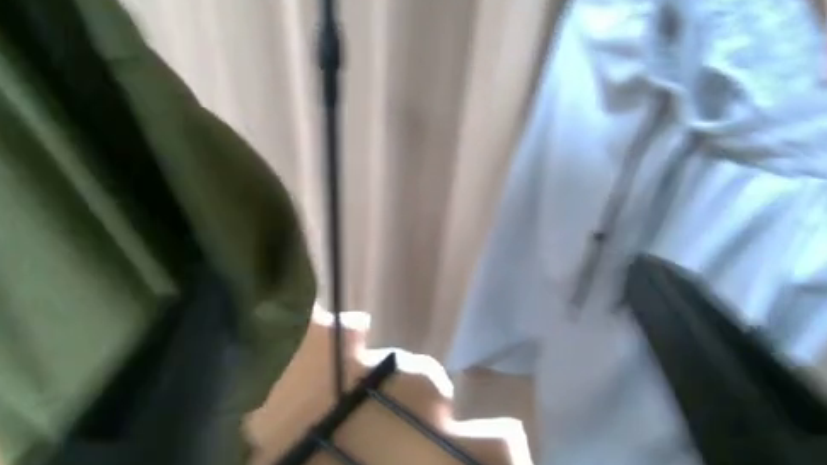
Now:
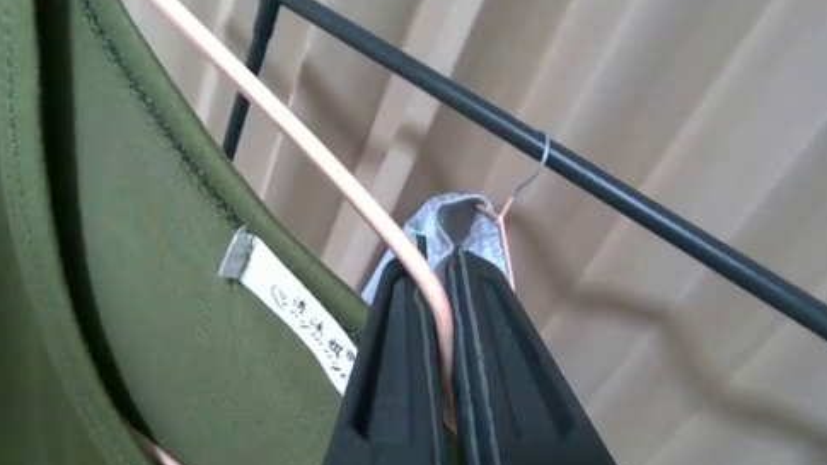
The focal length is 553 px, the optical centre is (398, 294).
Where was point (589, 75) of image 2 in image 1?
out of view
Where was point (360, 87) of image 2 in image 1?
out of view
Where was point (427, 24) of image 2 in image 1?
out of view
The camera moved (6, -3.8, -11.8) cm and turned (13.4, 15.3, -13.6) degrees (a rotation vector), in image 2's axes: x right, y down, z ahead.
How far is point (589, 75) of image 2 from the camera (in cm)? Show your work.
Match in image 1: out of view, so can't triangulate
Depth ≈ 60.2 cm
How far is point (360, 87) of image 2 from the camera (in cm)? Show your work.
Match in image 1: out of view, so can't triangulate
Depth ≈ 69.4 cm
